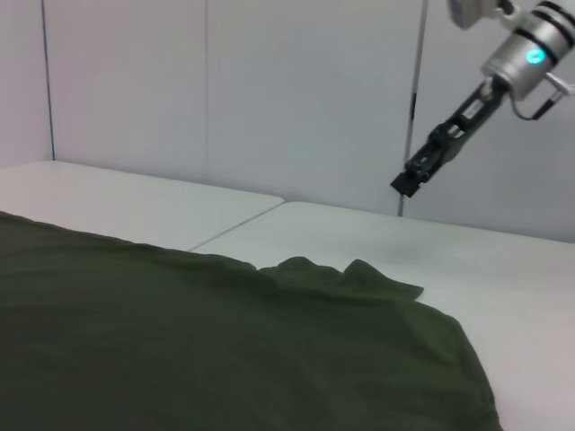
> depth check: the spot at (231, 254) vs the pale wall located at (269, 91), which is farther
The pale wall located at (269, 91), by depth.
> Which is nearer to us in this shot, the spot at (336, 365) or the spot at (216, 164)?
Pretty sure it's the spot at (336, 365).
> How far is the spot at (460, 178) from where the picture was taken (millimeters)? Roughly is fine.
It's 852mm away.
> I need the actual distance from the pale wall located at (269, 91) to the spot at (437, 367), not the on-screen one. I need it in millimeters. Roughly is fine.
About 622mm apart.
